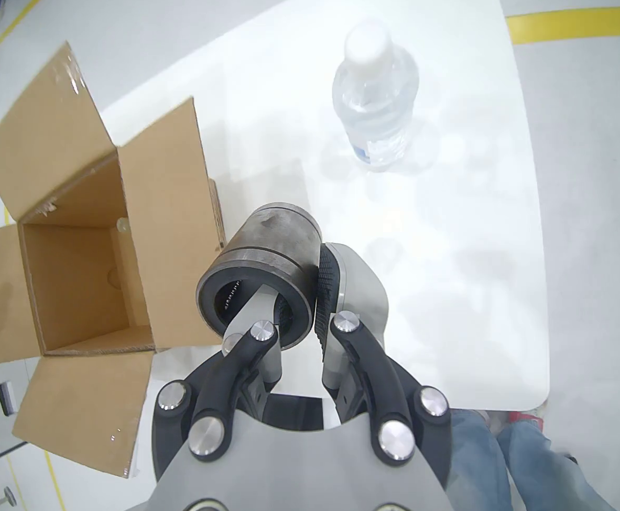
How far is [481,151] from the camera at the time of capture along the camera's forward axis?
11.45 inches

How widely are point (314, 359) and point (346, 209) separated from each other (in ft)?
0.741

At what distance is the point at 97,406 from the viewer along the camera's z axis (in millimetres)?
289

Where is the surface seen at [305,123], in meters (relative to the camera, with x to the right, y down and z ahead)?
(-0.008, -0.185, 0.365)

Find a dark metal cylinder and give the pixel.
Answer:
[265, 266]

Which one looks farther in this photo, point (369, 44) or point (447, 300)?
point (447, 300)

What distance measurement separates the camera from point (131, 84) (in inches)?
52.05

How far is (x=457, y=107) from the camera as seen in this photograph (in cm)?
29.6

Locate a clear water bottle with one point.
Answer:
(376,103)

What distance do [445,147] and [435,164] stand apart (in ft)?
0.073

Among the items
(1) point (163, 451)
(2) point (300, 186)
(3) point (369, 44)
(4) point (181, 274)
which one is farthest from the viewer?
(2) point (300, 186)

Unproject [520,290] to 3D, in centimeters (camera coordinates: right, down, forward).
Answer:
(23.5, 4.1, 28.6)

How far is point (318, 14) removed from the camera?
345mm

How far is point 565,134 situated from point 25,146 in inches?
48.58

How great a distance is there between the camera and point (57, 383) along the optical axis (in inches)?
13.16

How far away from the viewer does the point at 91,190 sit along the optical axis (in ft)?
1.156

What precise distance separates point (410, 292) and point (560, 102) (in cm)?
89.3

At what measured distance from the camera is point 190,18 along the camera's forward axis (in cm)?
117.7
